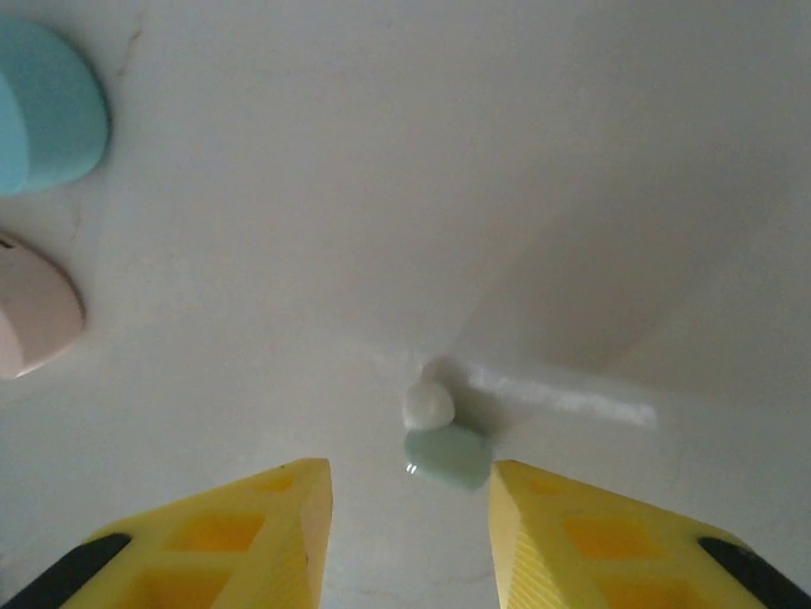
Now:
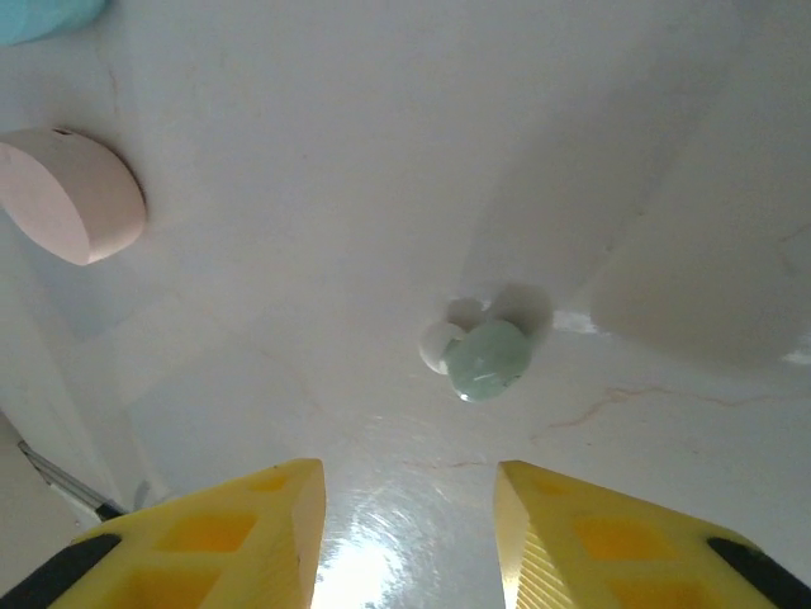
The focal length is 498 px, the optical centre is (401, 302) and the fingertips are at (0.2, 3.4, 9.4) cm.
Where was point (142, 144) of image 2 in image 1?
[96, 270]
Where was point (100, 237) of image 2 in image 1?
[36, 353]
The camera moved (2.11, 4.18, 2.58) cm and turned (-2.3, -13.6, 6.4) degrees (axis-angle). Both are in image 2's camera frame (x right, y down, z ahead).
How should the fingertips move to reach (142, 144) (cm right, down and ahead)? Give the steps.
In image 1: (96, 270)
Lens distortion: small
Without the rotation = (96, 270) rotated by (2.3, 13.6, -6.4) degrees = (237, 279)
Parallax in y = 279 - 144 = 135 px
Pixels from centre = 279 - 302 = -23 px
Depth = (focal length * move down - pixels from centre * move ahead) / parallax = (498 * 4.18 - (-23) * 2.58) / 135 = (2081.64 - (-59.34)) / 135 = 2140.98 / 135 = 15.9 cm
Right of the camera = (x - centre x) * depth / focal length = (142 - 401) * 15.9 / 498 = -8.3 cm
Down from the camera = (y - centre y) * depth / focal length = (144 - 302) * 15.9 / 498 = -5.0 cm
From the fingertips = (right, down, depth) - fingertips = (-8.3, -5.0, 15.9) - (0.2, 3.4, 9.4) = (-8.5, -8.4, 6.5) cm
Between the fingers? no
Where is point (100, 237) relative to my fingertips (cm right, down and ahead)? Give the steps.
In image 1: (36, 353)
Lens distortion: small
Without the rotation = (36, 353) rotated by (2.3, 13.6, -6.4) degrees = (200, 357)
Parallax in y = 357 - 237 = 120 px
Pixels from centre = 357 - 302 = 55 px
Depth = (focal length * move down - pixels from centre * move ahead) / parallax = (498 * 4.18 - 55 * 2.58) / 120 = (2081.64 - 141.9) / 120 = 1939.74 / 120 = 16.2 cm
Right of the camera = (x - centre x) * depth / focal length = (100 - 401) * 16.2 / 498 = -9.8 cm
Down from the camera = (y - centre y) * depth / focal length = (237 - 302) * 16.2 / 498 = -2.1 cm
From the fingertips = (right, down, depth) - fingertips = (-9.8, -2.1, 16.2) - (0.2, 3.4, 9.4) = (-10.0, -5.5, 6.8) cm
Between the fingers? no
